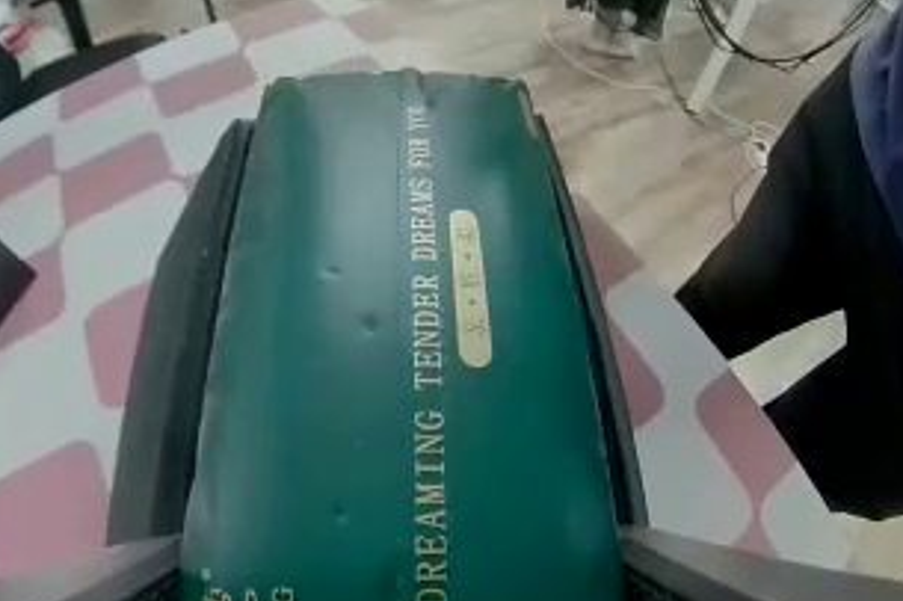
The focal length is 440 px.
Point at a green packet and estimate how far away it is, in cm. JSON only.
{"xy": [401, 552], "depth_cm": 6.9}
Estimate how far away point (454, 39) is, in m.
1.54
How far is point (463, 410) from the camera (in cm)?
8.1
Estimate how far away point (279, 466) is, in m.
0.08
